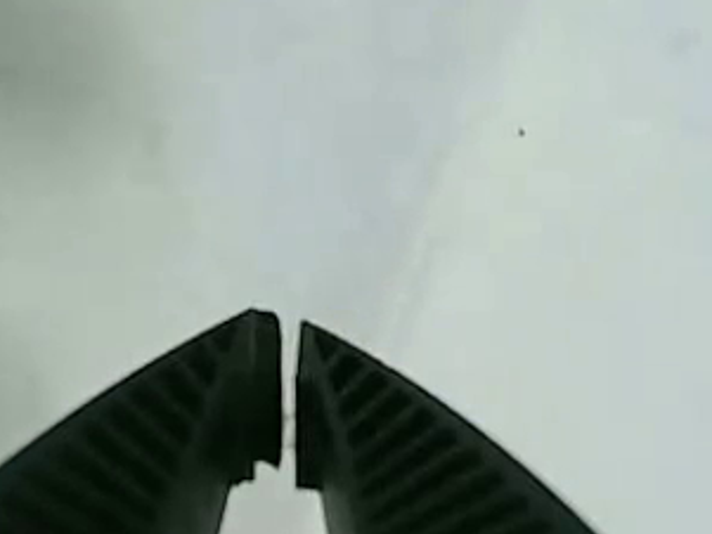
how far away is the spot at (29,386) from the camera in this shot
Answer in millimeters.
Looks like 168 mm.
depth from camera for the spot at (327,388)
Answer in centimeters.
I'd estimate 11.6 cm.
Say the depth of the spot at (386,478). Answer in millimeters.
Somewhere near 103 mm.
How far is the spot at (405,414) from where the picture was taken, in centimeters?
11.2 cm from the camera.
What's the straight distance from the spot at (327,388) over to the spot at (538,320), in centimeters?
The distance is about 7.6 cm.
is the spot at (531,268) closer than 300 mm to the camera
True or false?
true
